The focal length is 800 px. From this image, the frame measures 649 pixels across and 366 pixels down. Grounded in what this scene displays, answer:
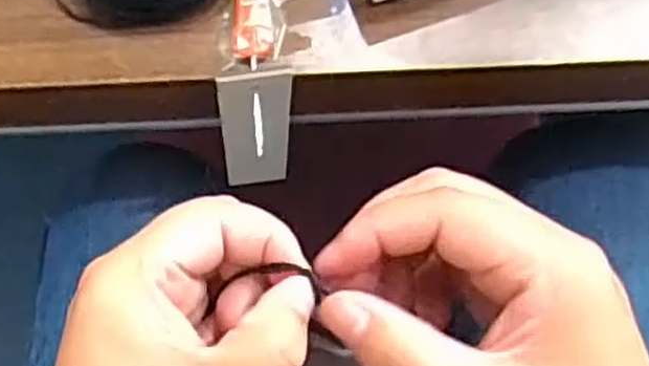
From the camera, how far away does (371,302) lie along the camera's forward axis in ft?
0.77

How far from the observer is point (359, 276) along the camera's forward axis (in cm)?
26.1

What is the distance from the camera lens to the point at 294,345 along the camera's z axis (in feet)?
0.75

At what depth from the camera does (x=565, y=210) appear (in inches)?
18.38

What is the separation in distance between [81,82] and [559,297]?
0.21 metres

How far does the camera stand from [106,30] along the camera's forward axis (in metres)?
0.35

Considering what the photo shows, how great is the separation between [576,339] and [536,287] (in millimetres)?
18

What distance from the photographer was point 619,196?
1.501 feet

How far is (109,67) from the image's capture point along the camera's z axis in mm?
342

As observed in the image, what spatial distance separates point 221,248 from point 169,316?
2.7cm

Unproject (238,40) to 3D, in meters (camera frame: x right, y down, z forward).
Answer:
(-0.037, -0.061, 0.342)

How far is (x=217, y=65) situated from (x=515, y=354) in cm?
17.9

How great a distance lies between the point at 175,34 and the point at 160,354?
17.0 cm

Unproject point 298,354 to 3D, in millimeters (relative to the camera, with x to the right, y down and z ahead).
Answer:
(-8, 49, 230)

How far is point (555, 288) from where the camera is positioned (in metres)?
0.23

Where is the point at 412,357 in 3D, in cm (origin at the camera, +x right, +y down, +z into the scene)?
(2.5, 4.9, 23.1)

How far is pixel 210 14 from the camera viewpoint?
1.152 feet

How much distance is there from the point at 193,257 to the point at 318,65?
137 mm
